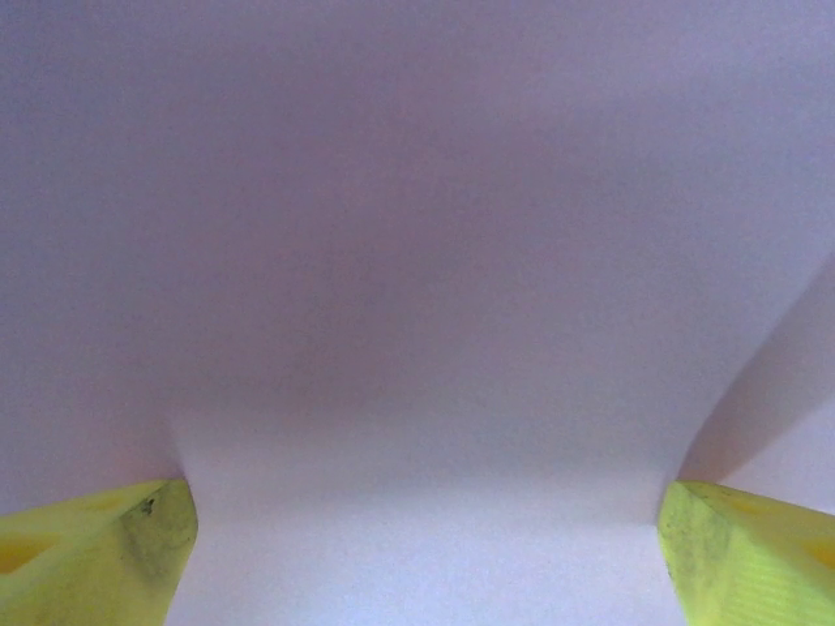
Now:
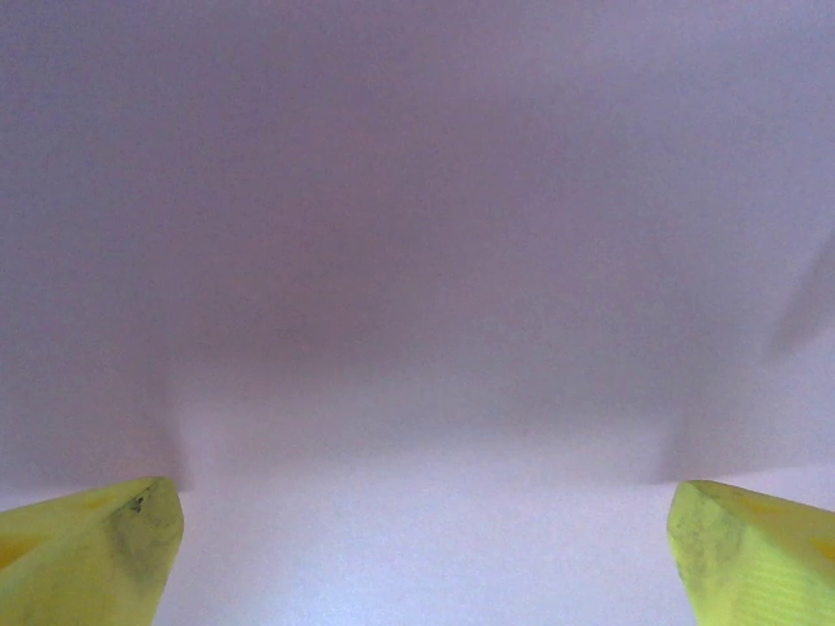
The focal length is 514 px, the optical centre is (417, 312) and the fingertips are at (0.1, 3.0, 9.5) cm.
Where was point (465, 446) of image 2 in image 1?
[483, 488]
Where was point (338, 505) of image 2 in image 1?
[347, 545]
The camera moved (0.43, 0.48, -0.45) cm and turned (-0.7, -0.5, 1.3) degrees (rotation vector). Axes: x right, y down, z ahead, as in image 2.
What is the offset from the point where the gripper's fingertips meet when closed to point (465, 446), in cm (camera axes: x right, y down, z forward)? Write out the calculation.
Match in image 1: (483, 488)
Lens distortion: small
Corrected for the turn = (483, 488) rotated by (0.7, 0.5, -1.3) degrees = (491, 480)
Disparity in y = 480 - 446 = 34 px
Pixels from centre = 480 - 312 = 168 px
Depth = (focal length * move down - pixels from centre * move ahead) / disparity = (514 * 0.48 - 168 * (-0.45)) / 34 = (246.72 - (-75.6)) / 34 = 322.32 / 34 = 9.5 cm
Right of the camera = (x - centre x) * depth / focal length = (465 - 417) * 9.5 / 514 = 0.9 cm
Down from the camera = (y - centre y) * depth / focal length = (446 - 312) * 9.5 / 514 = 2.5 cm
Offset = (right, down, depth) - fingertips = (0.9, 2.5, 9.5) - (0.1, 3.0, 9.5) = (0.8, -0.5, 0.0) cm
Between the fingers? yes
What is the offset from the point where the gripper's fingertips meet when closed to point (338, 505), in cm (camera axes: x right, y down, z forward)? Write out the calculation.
Match in image 1: (347, 545)
Lens distortion: small
Corrected for the turn = (347, 545) rotated by (0.7, 0.5, -1.3) degrees = (357, 539)
Disparity in y = 539 - 505 = 34 px
Pixels from centre = 539 - 312 = 227 px
Depth = (focal length * move down - pixels from centre * move ahead) / disparity = (514 * 0.48 - 227 * (-0.45)) / 34 = (246.72 - (-102.15)) / 34 = 348.87 / 34 = 10.3 cm
Right of the camera = (x - centre x) * depth / focal length = (338 - 417) * 10.3 / 514 = -1.6 cm
Down from the camera = (y - centre y) * depth / focal length = (505 - 312) * 10.3 / 514 = 3.9 cm
Offset = (right, down, depth) - fingertips = (-1.6, 3.9, 10.3) - (0.1, 3.0, 9.5) = (-1.7, 0.9, 0.8) cm
Between the fingers? maybe
